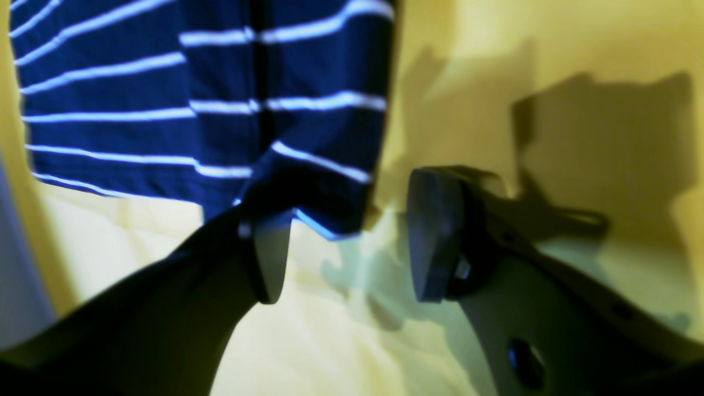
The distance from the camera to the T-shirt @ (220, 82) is 4.9in.
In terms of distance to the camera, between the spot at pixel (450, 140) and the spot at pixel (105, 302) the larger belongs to the spot at pixel (450, 140).
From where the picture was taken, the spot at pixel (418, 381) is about 5.4in away.
